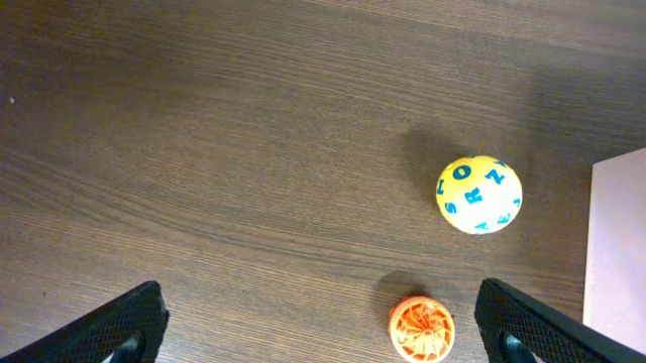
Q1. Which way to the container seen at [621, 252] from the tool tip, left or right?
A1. right

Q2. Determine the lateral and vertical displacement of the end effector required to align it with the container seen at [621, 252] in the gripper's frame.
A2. right by 23.8 centimeters, down by 9.2 centimeters

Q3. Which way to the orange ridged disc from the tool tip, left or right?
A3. right

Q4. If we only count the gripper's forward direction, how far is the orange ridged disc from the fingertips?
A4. approximately 11.2 centimeters

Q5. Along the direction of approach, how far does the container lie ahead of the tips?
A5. approximately 13.8 centimeters

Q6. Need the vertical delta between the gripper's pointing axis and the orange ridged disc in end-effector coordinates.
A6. down by 15.0 centimeters

